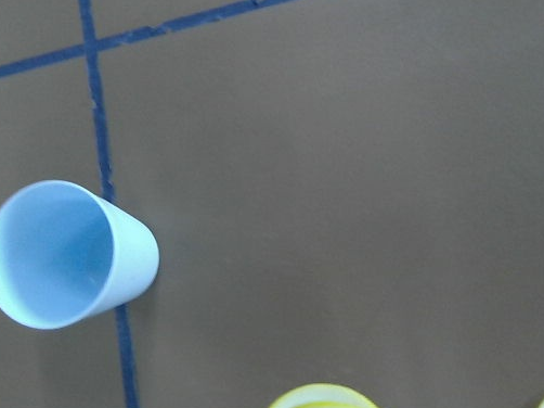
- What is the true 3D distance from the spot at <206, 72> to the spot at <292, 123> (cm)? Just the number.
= 7
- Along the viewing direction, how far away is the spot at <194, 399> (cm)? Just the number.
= 33
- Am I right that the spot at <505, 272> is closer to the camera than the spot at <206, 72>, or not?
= yes
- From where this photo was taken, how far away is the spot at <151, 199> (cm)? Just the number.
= 35
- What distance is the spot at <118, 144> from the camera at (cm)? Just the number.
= 36
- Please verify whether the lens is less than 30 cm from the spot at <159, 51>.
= no
